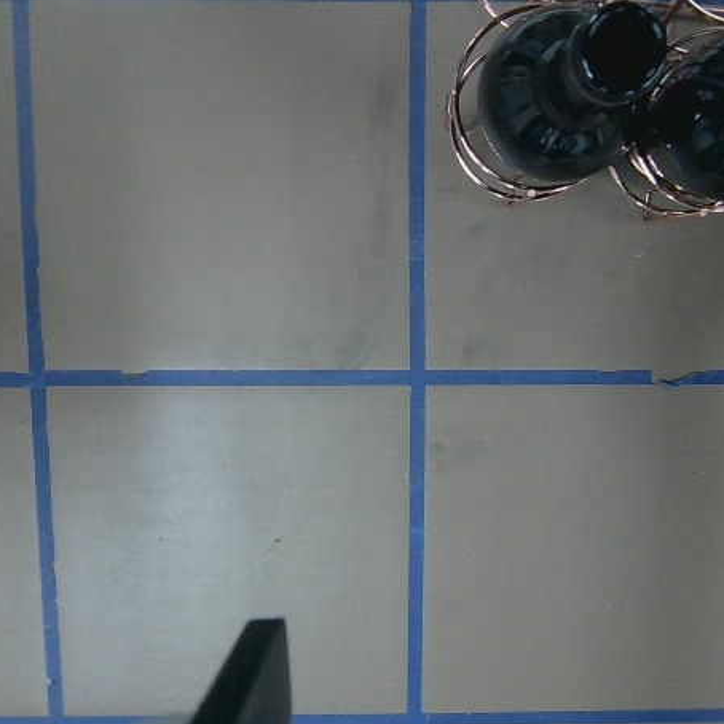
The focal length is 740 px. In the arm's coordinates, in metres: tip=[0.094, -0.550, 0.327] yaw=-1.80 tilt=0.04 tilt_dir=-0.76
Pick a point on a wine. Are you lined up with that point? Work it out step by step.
Wine: pixel (579, 70)
Spot straight below the gripper: (464, 416)
Offset right in the image ≈ 0.028 m
Offset up in the image ≈ 0.139 m
Image right, in the arm's axes = (cos(yaw), sin(yaw)) = (cos(-1.80), sin(-1.80)) = (-0.227, -0.974)
Image up, in the arm's axes = (-sin(yaw), cos(yaw)) = (0.974, -0.227)
Move = offset right × image right + offset up × image up = 0.028 × (-0.227, -0.974) + 0.139 × (0.974, -0.227) = (0.129, -0.059) m
Goal = tip + move = (0.094, -0.550) + (0.129, -0.059) = (0.223, -0.609) m
Length of the move = √(0.129² + (-0.059)²) = 0.142 m
Lined up (within 0.02 m)? 0.142 ≥ 0.02, so no
